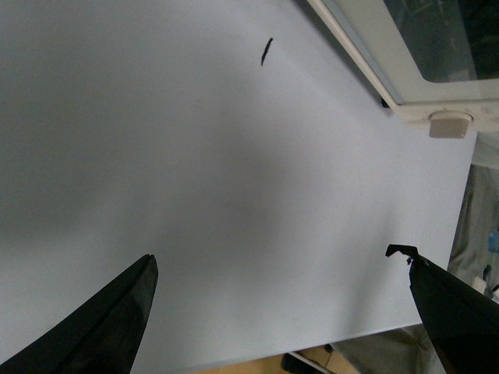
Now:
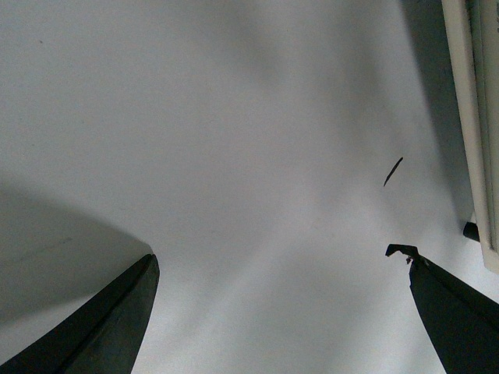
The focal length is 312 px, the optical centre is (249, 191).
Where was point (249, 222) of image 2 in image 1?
[128, 107]
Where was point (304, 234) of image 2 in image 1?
[190, 113]
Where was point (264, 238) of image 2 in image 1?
[149, 119]
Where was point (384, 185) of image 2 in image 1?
[262, 64]
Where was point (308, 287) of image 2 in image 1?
[214, 160]
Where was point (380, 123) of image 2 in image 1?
[232, 8]
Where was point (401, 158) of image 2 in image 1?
[271, 39]
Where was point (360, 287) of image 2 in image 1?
[274, 158]
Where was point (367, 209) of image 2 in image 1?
[251, 87]
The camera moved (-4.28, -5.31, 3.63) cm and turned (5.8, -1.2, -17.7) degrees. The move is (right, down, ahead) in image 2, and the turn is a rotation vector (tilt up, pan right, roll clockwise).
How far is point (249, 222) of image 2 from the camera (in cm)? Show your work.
Same point in image 1: (128, 107)
Lens distortion: small
With the camera's turn undone = (128, 107) rotated by (-5.8, 1.2, 17.7) degrees = (164, 110)
Shift in y = 110 - 222 = -112 px
Pixels from centre = 110 - 191 = -81 px
Depth = (focal length * move down - pixels from centre * move ahead) / shift = (312 * (-5.31) - (-81) * 3.63) / (-112) = (-1656.72 - (-294.03)) / (-112) = -1362.69 / (-112) = 12.2 cm
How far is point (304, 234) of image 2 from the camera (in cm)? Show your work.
Same point in image 1: (190, 113)
Lens distortion: small
With the camera's turn undone = (190, 113) rotated by (-5.8, 1.2, 17.7) degrees = (219, 133)
Shift in y = 133 - 234 = -101 px
Pixels from centre = 133 - 191 = -58 px
Depth = (focal length * move down - pixels from centre * move ahead) / shift = (312 * (-5.31) - (-58) * 3.63) / (-101) = (-1656.72 - (-210.54)) / (-101) = -1446.18 / (-101) = 14.3 cm
